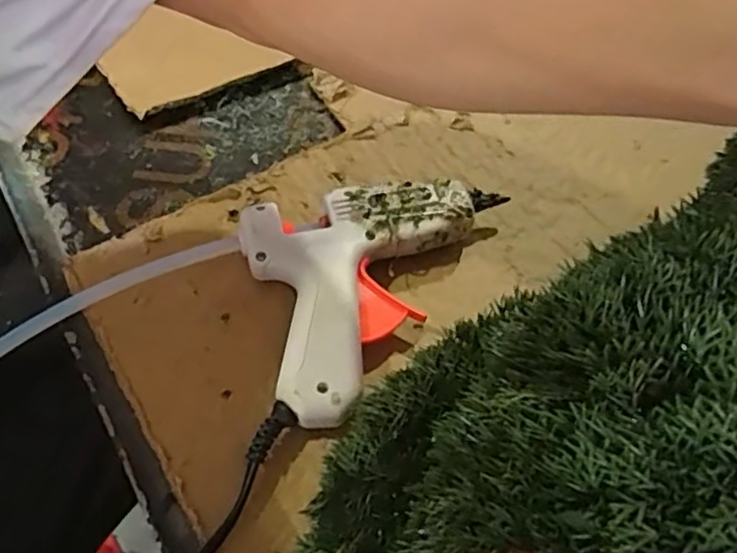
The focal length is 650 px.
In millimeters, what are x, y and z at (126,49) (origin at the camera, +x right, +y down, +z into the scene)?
(-142, -133, 378)

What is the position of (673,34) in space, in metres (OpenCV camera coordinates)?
(0.072, -0.058, 0.156)

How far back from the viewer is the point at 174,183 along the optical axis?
0.356 m

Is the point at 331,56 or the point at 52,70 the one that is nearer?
the point at 331,56

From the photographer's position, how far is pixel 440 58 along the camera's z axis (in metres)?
0.195

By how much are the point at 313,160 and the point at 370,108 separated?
0.051 metres

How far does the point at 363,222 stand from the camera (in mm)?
311

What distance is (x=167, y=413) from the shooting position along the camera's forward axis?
279mm

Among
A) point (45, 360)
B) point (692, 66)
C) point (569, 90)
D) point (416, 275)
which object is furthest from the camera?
point (45, 360)

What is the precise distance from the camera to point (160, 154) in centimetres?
36.8

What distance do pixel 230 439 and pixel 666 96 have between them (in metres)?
0.208

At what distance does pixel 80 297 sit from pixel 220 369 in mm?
77

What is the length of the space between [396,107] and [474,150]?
5.4 centimetres

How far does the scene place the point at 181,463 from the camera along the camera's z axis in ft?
0.881

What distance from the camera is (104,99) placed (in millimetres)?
386

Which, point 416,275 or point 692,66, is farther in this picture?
point 416,275

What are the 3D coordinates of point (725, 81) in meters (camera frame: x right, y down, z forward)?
(0.083, -0.045, 0.153)

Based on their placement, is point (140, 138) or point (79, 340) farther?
point (140, 138)

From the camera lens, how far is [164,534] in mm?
253

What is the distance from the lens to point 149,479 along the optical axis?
26.4 cm

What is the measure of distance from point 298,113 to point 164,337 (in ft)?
0.546

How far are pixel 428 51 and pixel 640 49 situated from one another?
2.40 inches

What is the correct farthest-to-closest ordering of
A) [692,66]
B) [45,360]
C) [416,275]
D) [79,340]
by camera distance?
[45,360] → [416,275] → [79,340] → [692,66]
